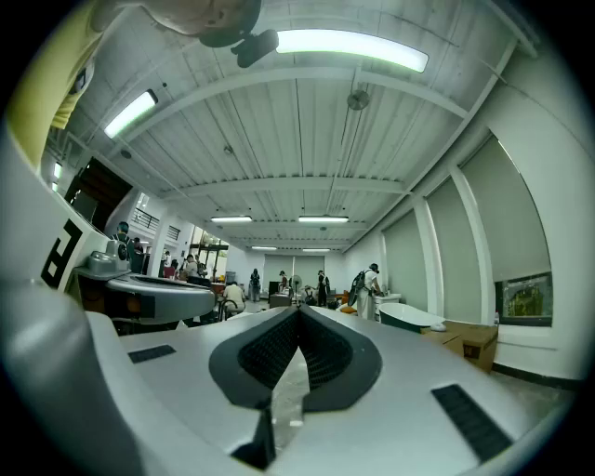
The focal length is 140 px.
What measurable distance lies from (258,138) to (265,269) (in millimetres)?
4165

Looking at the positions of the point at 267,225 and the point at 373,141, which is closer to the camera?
the point at 373,141

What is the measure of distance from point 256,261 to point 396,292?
4.38 meters

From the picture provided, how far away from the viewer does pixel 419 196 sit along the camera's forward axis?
80.31 inches

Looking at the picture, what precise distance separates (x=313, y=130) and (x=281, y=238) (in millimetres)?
3634

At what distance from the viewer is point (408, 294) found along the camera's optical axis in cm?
230.9

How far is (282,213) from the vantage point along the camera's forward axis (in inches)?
145.25

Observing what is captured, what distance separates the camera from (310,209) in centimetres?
345.3

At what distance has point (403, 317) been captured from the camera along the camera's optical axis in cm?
167.6

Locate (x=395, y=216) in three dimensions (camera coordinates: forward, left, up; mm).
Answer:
(2831, -2235, 493)

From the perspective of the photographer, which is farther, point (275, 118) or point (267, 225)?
point (267, 225)

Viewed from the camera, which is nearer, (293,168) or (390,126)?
(390,126)

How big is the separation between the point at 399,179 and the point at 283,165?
2134 mm

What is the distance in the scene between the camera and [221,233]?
4406mm

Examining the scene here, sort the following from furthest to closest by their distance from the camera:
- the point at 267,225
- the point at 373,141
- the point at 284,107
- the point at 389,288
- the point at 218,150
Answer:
the point at 267,225
the point at 389,288
the point at 218,150
the point at 373,141
the point at 284,107

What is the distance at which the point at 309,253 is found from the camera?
5.15 meters

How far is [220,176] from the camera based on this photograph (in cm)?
234.6

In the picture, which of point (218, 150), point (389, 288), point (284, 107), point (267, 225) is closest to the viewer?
point (284, 107)

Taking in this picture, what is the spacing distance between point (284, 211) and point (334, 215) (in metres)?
1.33

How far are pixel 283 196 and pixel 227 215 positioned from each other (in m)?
1.97

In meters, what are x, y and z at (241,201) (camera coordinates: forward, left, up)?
(3.150, 1.346, 0.864)

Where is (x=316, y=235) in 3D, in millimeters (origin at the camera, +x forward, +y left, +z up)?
(4821, -641, 68)

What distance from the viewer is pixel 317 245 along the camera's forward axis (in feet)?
15.57
